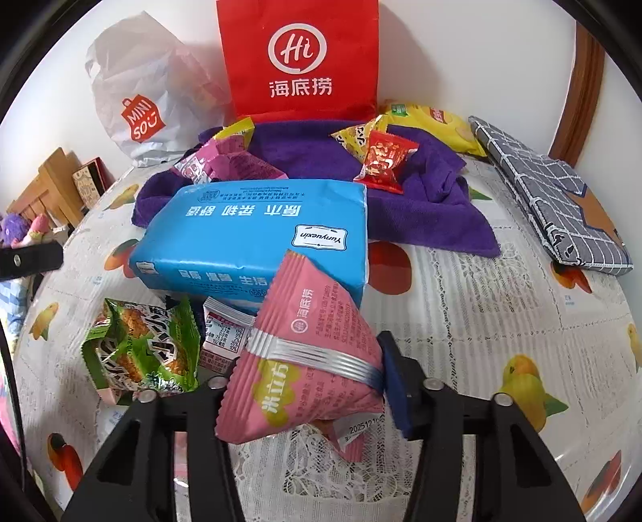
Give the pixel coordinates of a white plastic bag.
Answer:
(137, 92)

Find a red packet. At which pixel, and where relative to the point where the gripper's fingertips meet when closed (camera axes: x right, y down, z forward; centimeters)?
(383, 163), offset (5.8, -15.0, 10.3)

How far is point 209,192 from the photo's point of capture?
0.510ft

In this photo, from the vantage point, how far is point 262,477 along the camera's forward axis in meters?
0.095

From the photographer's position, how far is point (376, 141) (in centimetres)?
23.7

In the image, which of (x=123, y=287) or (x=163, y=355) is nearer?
(x=163, y=355)

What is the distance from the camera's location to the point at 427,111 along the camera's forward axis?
328 millimetres

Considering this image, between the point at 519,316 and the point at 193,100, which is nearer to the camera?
the point at 519,316

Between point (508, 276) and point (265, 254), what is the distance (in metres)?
0.199

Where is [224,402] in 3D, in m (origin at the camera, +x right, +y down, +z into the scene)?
(-0.032, 0.041, 0.065)

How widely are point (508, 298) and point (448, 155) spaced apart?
7.95 inches

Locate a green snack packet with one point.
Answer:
(145, 345)

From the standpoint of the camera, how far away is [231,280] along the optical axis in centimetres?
12.4

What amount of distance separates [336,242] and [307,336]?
55 millimetres

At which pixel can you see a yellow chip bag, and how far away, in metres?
(433, 121), 0.316 metres

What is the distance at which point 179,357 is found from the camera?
3.98 inches

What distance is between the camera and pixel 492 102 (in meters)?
0.318

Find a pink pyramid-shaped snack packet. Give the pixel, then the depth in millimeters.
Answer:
(309, 361), 79 millimeters

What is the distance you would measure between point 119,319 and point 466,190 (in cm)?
29.1

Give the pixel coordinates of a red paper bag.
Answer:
[299,56]

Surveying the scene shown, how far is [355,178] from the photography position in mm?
254

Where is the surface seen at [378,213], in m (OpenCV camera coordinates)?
(0.040, -0.046, 0.185)

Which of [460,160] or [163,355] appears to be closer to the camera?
[163,355]
